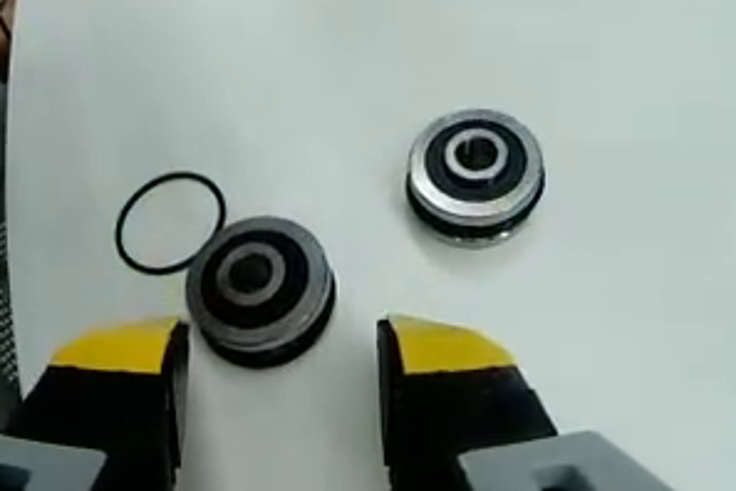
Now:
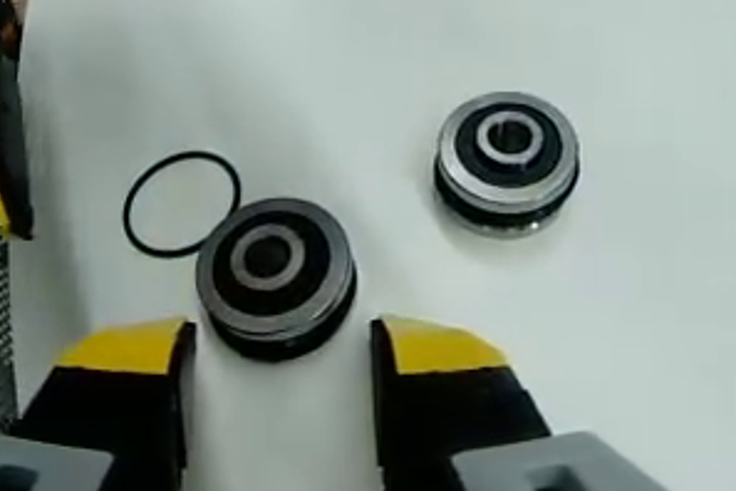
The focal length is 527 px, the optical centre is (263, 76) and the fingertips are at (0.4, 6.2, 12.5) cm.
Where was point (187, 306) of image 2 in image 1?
[178, 311]
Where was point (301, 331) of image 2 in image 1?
[285, 341]
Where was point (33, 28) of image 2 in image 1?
[20, 48]
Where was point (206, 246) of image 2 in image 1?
[195, 263]
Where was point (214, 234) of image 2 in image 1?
[201, 251]
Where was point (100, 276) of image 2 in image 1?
[95, 293]
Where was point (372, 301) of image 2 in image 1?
[354, 310]
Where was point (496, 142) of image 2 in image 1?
[464, 159]
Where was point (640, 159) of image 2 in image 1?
[608, 167]
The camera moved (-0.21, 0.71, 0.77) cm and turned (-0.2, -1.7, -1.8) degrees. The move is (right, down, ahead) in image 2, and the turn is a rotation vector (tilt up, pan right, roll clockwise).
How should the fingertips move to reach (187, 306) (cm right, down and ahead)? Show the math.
Match in image 1: (178, 311)
Lens distortion: too large to triangulate
Estimated depth ≈ 14.4 cm
Right of the camera ≈ -2.2 cm
Down from the camera ≈ 6.8 cm
Offset = (right, down, depth) - fingertips = (-2.2, 6.8, 14.4) - (0.4, 6.2, 12.5) = (-2.6, 0.6, 1.9) cm
Would closing now pinch that exact spot? no
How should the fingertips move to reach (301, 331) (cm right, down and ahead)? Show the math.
Match in image 1: (285, 341)
Lens distortion: too large to triangulate
Estimated depth ≈ 11.5 cm
Right of the camera ≈ 0.9 cm
Down from the camera ≈ 6.1 cm
Offset = (right, down, depth) - fingertips = (0.9, 6.1, 11.5) - (0.4, 6.2, 12.5) = (0.5, -0.1, -1.0) cm
Would closing now pinch that exact spot? yes
